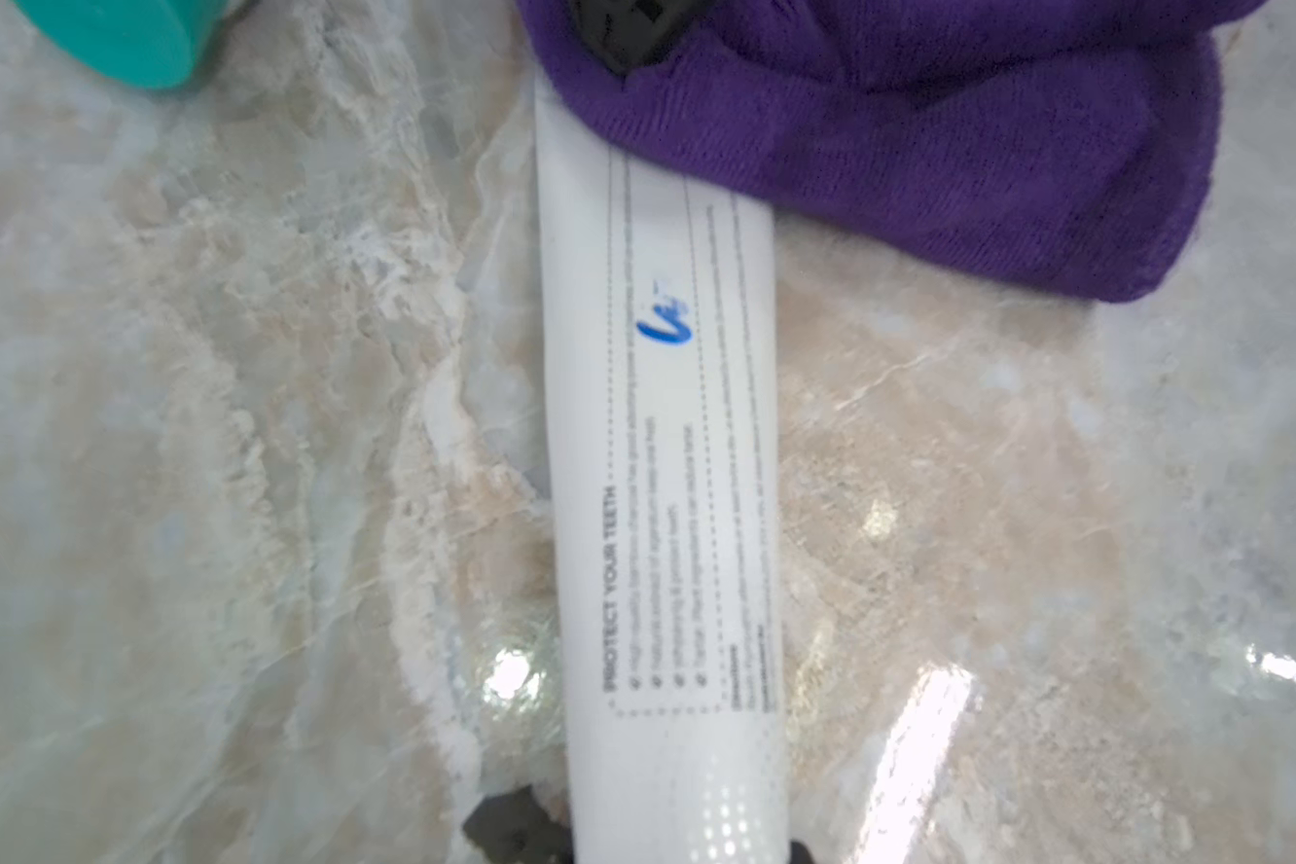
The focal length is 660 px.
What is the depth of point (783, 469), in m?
0.119
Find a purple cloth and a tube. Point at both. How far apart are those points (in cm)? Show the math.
Purple cloth: pixel (948, 81), depth ≈ 12.6 cm
Tube: pixel (656, 247), depth ≈ 11.6 cm
Offset across the image ≈ 6.5 cm
Depth offset = 12.6 − 11.6 = 1.0 cm
Straight-line distance = √(offset across the image² + depth offset²) = √(6.5² + 1.0²) = 6.6 cm
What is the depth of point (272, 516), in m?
0.108
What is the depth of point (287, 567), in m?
0.106
